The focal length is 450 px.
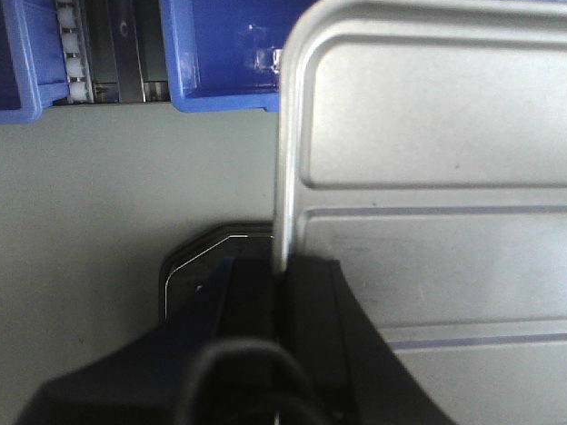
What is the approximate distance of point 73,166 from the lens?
0.86 metres

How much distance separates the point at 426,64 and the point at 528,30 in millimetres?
28

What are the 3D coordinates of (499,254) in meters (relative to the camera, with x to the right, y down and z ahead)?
(0.064, 0.012, 0.137)

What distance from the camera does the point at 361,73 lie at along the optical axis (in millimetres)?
113

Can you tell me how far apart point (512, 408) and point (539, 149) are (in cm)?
9.4

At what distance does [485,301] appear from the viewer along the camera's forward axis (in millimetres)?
142

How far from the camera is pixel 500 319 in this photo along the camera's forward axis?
146 mm

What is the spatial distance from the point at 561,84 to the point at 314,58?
68 millimetres

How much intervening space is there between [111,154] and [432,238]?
824mm

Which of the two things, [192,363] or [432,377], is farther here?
[432,377]

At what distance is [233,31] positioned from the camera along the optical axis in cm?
71.7

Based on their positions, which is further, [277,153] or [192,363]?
[277,153]

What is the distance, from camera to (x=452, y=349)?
0.484 ft

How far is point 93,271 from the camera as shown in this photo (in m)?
0.92

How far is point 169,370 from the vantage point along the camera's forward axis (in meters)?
0.07

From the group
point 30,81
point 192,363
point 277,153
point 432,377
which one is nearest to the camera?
point 192,363

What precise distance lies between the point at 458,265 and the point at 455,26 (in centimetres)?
6.7

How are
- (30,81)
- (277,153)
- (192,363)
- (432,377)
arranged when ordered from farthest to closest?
(30,81)
(432,377)
(277,153)
(192,363)

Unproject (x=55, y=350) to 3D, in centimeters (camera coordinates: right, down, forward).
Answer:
(-47.2, 28.6, 93.6)

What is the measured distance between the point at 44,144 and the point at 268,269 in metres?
0.88

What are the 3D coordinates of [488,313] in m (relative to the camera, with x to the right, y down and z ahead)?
(0.064, 0.032, 0.144)

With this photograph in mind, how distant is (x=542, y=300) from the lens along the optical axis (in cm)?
14.6

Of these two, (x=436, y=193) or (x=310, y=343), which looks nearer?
(x=310, y=343)
